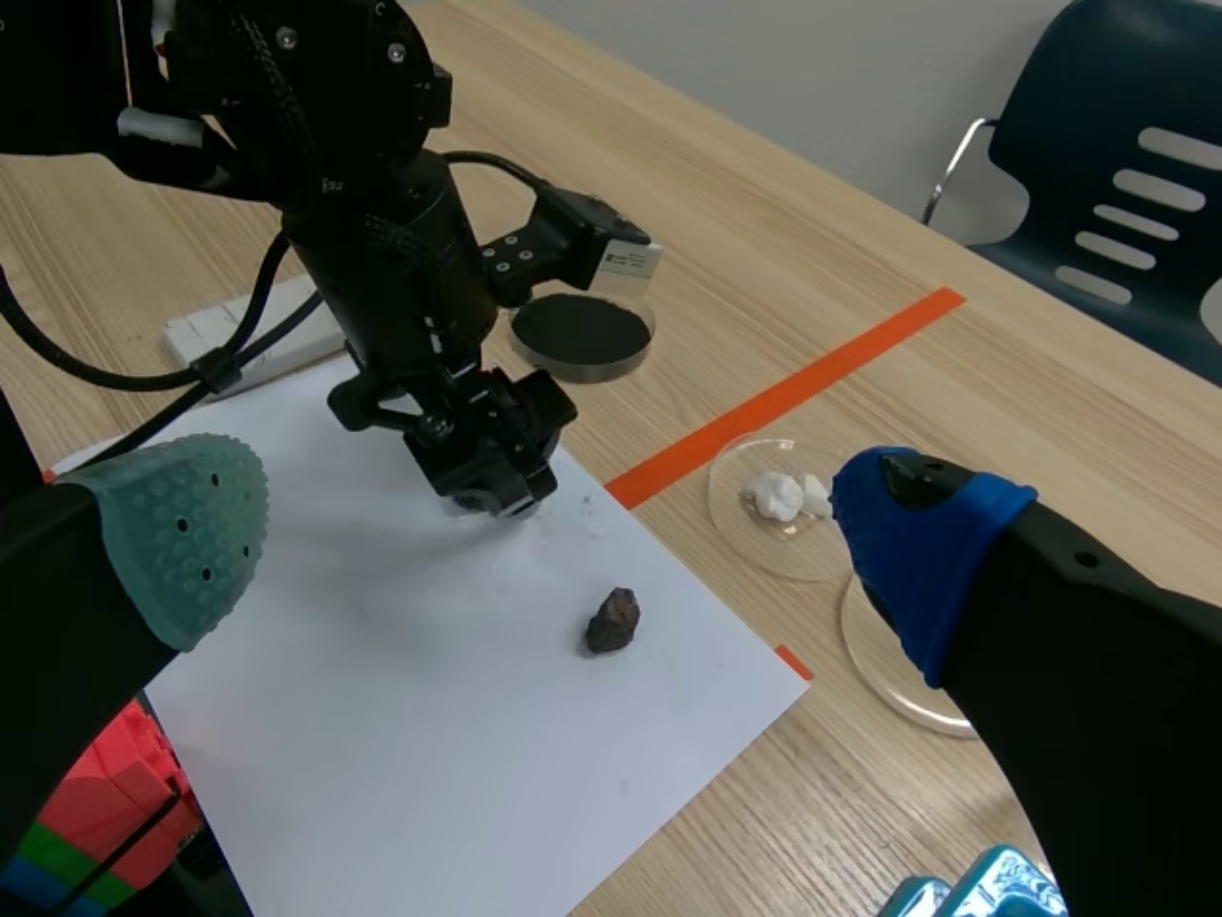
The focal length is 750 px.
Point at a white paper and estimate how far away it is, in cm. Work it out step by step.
Location: (401, 736)
Endpoints: (216, 830), (578, 468)
Apparent size = sqrt((578 - 216)^2 + (830 - 468)^2) = 512 px
Real size: about 21.5 cm
Distance from the camera = focal length * real size / apparent size = 750 * 21.5 / 512 = 31.5 cm
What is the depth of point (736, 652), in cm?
32.9
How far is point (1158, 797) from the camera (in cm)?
6.6
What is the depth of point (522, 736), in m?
0.295
